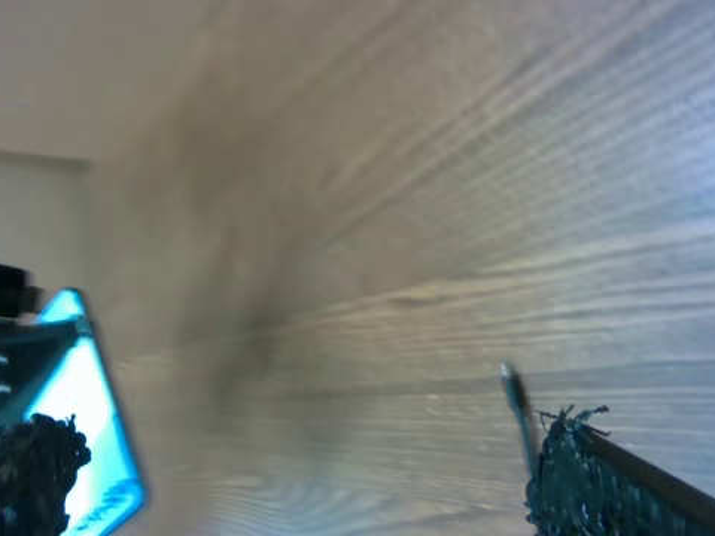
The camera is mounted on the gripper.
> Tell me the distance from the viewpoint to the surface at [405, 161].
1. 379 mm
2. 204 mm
1
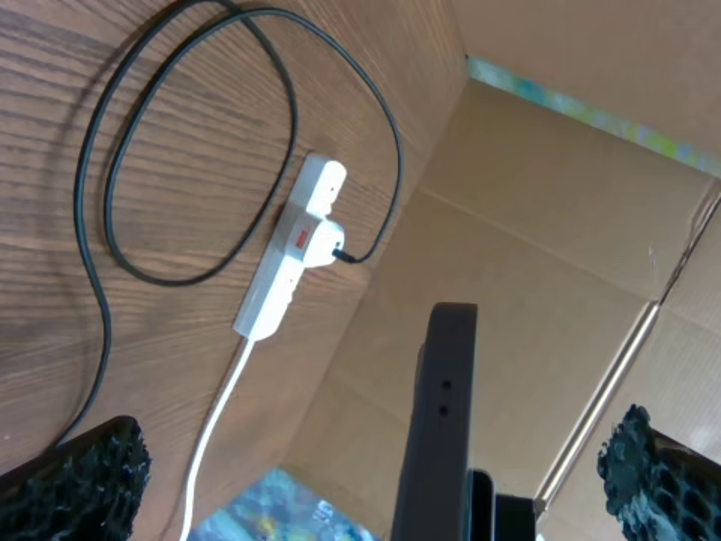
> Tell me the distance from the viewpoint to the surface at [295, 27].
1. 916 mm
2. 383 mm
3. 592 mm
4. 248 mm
2
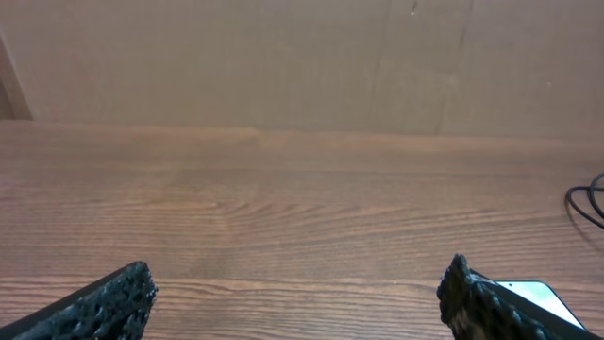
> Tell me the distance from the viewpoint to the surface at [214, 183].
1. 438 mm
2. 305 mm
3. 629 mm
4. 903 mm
1
